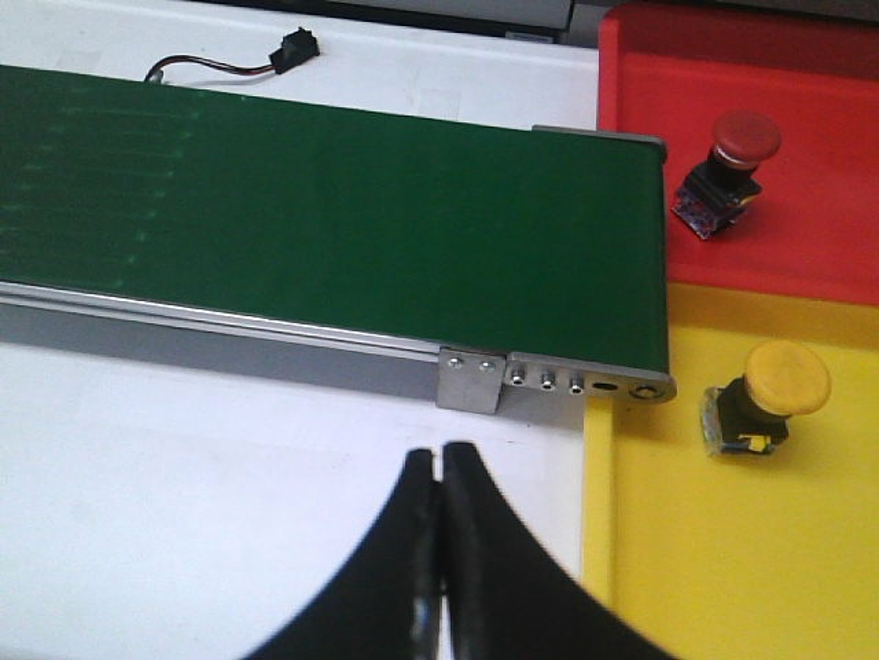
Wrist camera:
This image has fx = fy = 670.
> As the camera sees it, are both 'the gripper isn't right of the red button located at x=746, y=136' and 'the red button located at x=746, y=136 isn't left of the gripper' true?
Yes.
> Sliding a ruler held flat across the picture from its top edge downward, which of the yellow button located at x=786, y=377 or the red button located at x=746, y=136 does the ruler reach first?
The red button.
